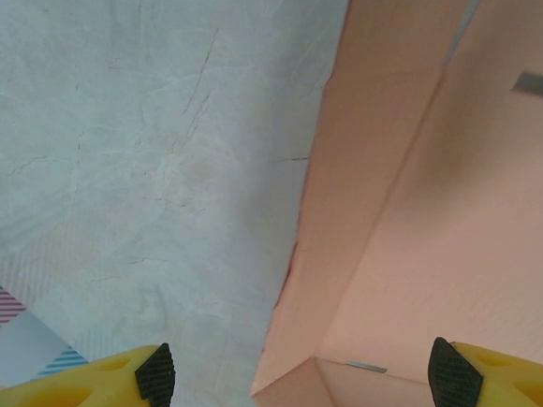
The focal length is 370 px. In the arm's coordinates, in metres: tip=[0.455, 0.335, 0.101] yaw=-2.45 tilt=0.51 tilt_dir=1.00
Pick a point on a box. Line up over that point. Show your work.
Box: at (450, 209)
Spot straight below the gripper: (393, 205)
Gap right in the image ~ 0.022 m
Gap up in the image ~ 0.004 m
Image right, in the arm's axes = (cos(yaw), sin(yaw)) = (cos(-2.45), sin(-2.45)) = (-0.770, -0.638)
Image up, in the arm's axes = (-sin(yaw), cos(yaw)) = (0.638, -0.770)
Move = gap right * image right + gap up * image up = 0.022 * (-0.770, -0.638) + 0.004 * (0.638, -0.770) = (-0.014, -0.017) m
New position = tip + move = (0.455, 0.335) + (-0.014, -0.017) = (0.441, 0.318) m
Distance to move = sqrt((-0.014)**2 + (-0.017)**2) = 0.022 m
Lined up already (within 0.02 m)? 0.022 >= 0.02, so no
